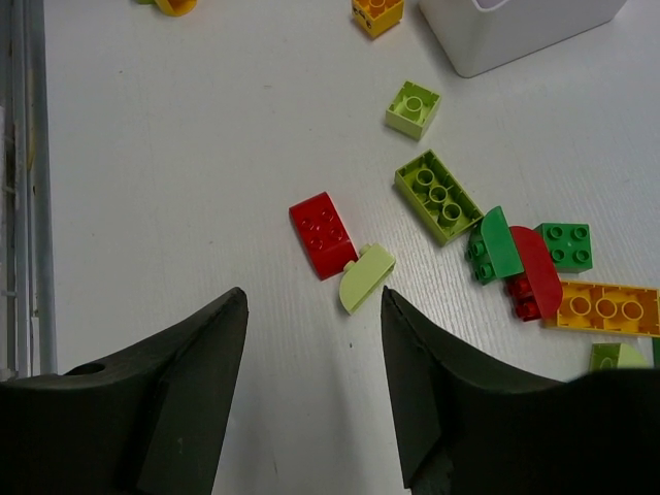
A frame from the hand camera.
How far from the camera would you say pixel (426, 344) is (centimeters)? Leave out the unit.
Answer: 9.3
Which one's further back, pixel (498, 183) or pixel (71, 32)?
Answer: pixel (71, 32)
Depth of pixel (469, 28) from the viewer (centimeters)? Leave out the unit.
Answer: 28.7
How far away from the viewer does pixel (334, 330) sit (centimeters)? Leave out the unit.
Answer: 29.6
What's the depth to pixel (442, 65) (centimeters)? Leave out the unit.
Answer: 33.9
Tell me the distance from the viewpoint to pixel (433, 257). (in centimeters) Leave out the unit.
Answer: 30.2
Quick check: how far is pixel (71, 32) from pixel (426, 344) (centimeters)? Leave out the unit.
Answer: 46.5
